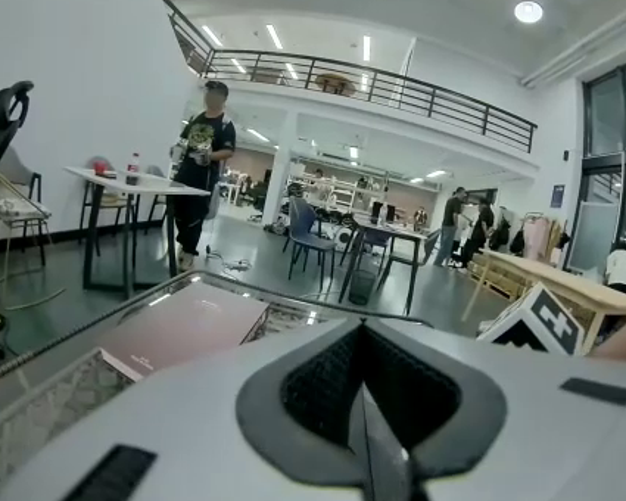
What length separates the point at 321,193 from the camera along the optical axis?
4.528m

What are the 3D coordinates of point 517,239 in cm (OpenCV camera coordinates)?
(397.8, -6.8, 328.3)

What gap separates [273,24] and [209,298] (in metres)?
7.531

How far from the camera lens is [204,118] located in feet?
5.468

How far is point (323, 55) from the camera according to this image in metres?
5.439

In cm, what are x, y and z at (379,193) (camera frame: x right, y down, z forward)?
(121.5, -104.1, 388.8)

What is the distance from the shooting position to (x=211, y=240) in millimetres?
2866

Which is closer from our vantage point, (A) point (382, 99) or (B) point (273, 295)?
(B) point (273, 295)

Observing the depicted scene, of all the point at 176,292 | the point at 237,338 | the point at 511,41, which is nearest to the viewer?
the point at 237,338

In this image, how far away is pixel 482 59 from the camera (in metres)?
2.801

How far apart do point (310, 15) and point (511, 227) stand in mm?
6611

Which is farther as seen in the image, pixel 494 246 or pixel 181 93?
pixel 494 246

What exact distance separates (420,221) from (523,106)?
3.930m

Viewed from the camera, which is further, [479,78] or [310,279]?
[479,78]

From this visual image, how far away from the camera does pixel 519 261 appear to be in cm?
134.6

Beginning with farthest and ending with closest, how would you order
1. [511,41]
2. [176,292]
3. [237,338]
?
[511,41] → [176,292] → [237,338]

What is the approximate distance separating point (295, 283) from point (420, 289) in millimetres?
1734

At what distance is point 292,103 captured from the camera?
370.8 centimetres

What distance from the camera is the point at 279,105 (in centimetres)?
375.6

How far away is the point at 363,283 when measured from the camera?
1.977m

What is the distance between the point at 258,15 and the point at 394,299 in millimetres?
6598

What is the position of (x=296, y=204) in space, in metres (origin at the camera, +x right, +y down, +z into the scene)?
(-0.162, -0.441, 2.119)

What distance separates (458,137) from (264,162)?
5.745 m
